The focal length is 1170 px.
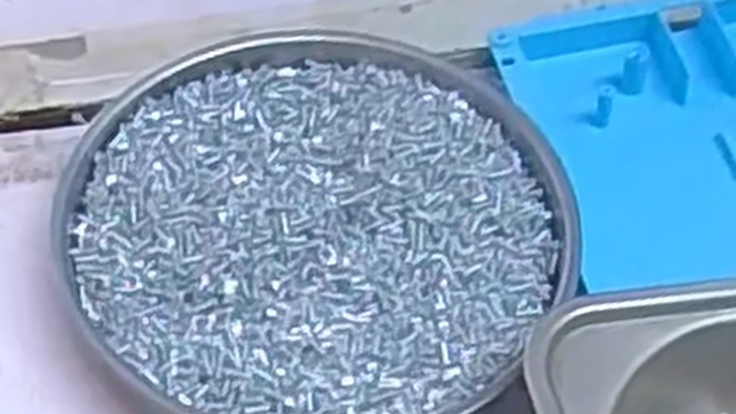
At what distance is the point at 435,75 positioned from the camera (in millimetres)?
352

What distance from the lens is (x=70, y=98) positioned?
359 millimetres

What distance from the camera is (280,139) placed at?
13.56 inches

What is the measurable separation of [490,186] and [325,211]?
0.047 metres

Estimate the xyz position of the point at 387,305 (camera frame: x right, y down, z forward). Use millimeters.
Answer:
(5, 26, 309)

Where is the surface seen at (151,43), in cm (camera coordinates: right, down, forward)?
(-7.0, -5.3, 37.8)

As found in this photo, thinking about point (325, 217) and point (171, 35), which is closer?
point (325, 217)

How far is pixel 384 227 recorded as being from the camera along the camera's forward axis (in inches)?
12.79

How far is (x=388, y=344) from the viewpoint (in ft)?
0.985

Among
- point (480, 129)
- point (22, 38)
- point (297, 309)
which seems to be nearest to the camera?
point (297, 309)

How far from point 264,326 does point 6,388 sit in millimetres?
69

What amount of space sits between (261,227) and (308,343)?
0.134 ft

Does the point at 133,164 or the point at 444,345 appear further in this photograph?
the point at 133,164

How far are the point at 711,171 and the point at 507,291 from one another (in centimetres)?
8.2

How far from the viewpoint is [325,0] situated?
0.394 m

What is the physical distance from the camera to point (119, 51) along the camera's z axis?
0.374 m

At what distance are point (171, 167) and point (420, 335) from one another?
86 millimetres

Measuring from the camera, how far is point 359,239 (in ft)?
1.063

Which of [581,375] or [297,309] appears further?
[297,309]

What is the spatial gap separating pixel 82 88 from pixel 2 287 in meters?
0.074

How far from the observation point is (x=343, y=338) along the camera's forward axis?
11.89 inches

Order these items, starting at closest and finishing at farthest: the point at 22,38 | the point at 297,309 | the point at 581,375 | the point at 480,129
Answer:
1. the point at 581,375
2. the point at 297,309
3. the point at 480,129
4. the point at 22,38

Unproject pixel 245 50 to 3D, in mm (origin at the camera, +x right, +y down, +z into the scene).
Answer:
(-37, -47, 354)
